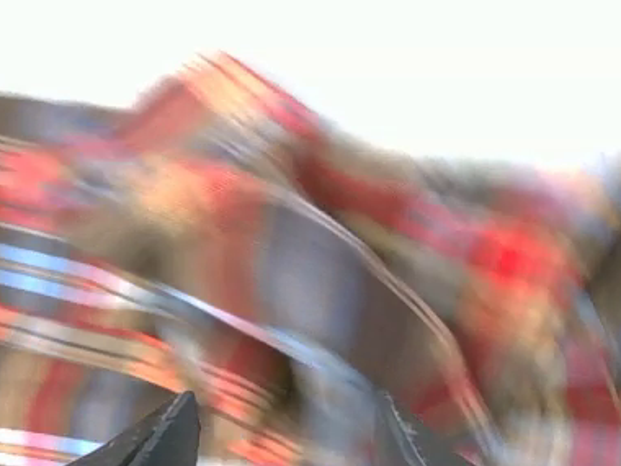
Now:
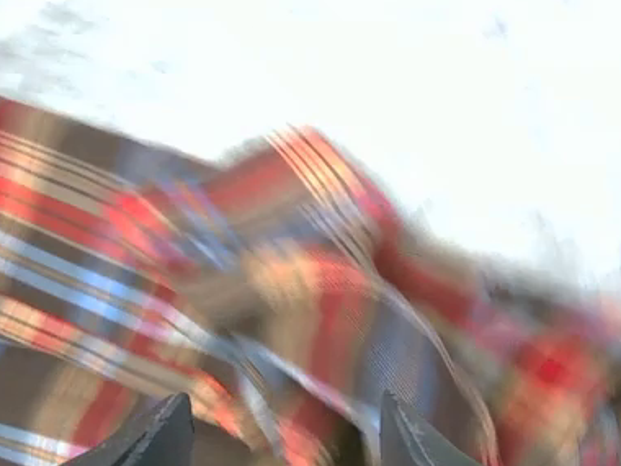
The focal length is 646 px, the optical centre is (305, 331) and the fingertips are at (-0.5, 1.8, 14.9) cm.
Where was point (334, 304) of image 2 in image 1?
[232, 222]
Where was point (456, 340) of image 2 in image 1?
[397, 247]
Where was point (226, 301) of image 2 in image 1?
[119, 242]
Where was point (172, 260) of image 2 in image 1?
[67, 211]
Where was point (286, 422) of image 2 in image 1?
[222, 368]
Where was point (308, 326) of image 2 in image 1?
[212, 254]
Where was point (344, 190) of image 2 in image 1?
[261, 110]
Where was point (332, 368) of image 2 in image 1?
[249, 298]
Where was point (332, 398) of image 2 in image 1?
[255, 329]
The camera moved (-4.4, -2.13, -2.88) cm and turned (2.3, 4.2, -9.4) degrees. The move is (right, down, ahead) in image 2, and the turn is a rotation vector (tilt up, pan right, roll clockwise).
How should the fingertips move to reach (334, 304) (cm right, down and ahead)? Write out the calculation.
Same point in image 1: (232, 222)
Lens distortion: small
Corrected for the turn = (232, 222) rotated by (-2.3, -4.2, 9.4) degrees = (201, 233)
Parallax in x = 201 - 334 = -133 px
Pixels from centre = 201 - 305 = -104 px
Depth = (focal length * move right - pixels from centre * move ahead) / parallax = (646 * (-4.4) - (-104) * (-2.88)) / (-133) = (-2842.4 - 299.52) / (-133) = -3141.92 / (-133) = 23.6 cm
Right of the camera = (x - centre x) * depth / focal length = (334 - 305) * 23.6 / 646 = 1.1 cm
Down from the camera = (y - centre y) * depth / focal length = (304 - 331) * 23.6 / 646 = -1.0 cm
Offset = (right, down, depth) - fingertips = (1.1, -1.0, 23.6) - (-0.5, 1.8, 14.9) = (1.6, -2.8, 8.7) cm
If I closed now, would that point be between the fingertips? no
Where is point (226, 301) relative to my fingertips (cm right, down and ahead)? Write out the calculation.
Same point in image 1: (119, 242)
Lens distortion: small
Corrected for the turn = (119, 242) rotated by (-2.3, -4.2, 9.4) degrees = (83, 233)
Parallax in x = 83 - 226 = -143 px
Pixels from centre = 83 - 305 = -222 px
Depth = (focal length * move right - pixels from centre * move ahead) / parallax = (646 * (-4.4) - (-222) * (-2.88)) / (-143) = (-2842.4 - 639.36) / (-143) = -3481.76 / (-143) = 24.3 cm
Right of the camera = (x - centre x) * depth / focal length = (226 - 305) * 24.3 / 646 = -3.0 cm
Down from the camera = (y - centre y) * depth / focal length = (301 - 331) * 24.3 / 646 = -1.1 cm
Offset = (right, down, depth) - fingertips = (-3.0, -1.1, 24.3) - (-0.5, 1.8, 14.9) = (-2.5, -2.9, 9.4) cm
If I closed now, would that point be between the fingertips? no
